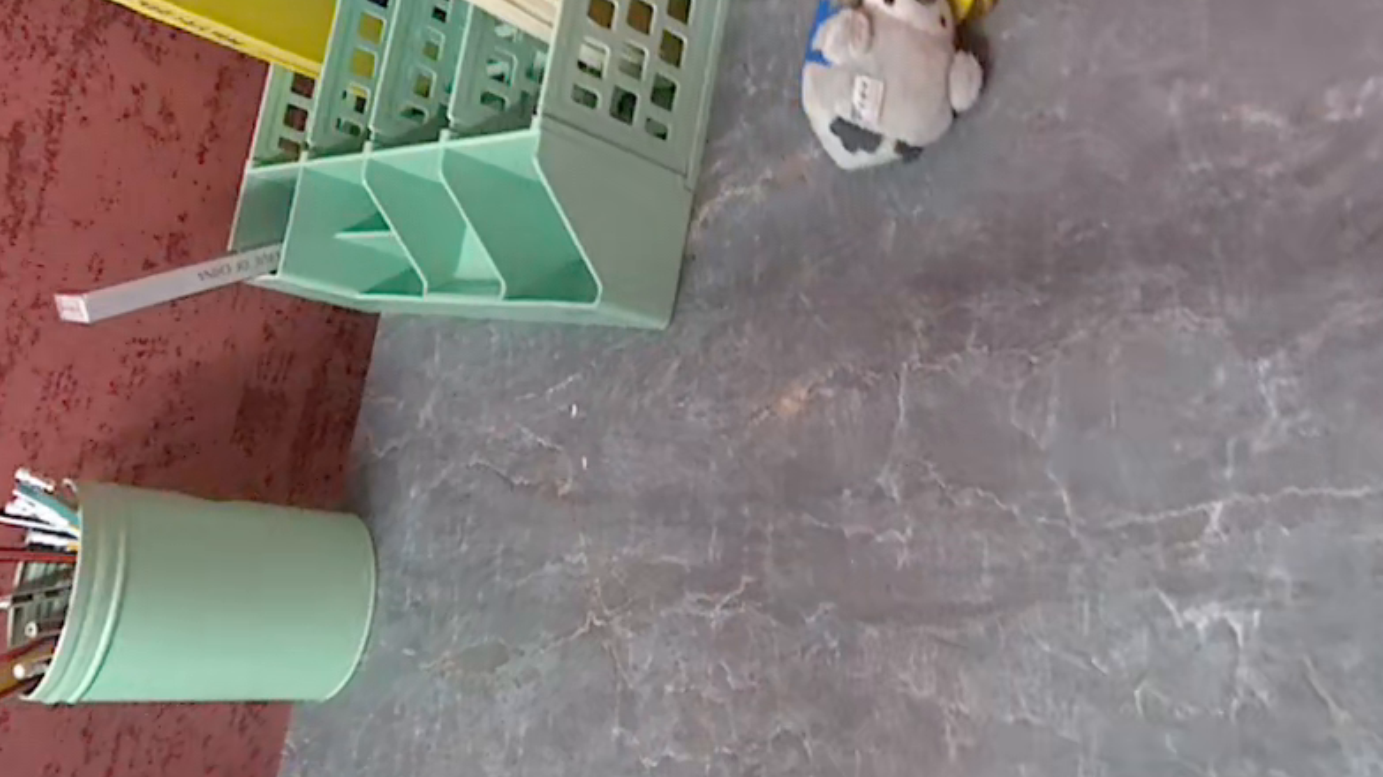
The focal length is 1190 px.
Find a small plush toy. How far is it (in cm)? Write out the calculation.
Location: (889, 82)
Edges: (815, 25), (981, 67)
Span in pixels = sqrt((981 - 815)^2 + (67 - 25)^2) = 171 px
Physical span: about 6.5 cm
Distance from the camera = focal length * physical span / span in pixels = 1190 * 6.5 / 171 = 45.2 cm
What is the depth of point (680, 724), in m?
0.509
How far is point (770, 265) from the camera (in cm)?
52.8
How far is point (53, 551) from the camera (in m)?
0.659
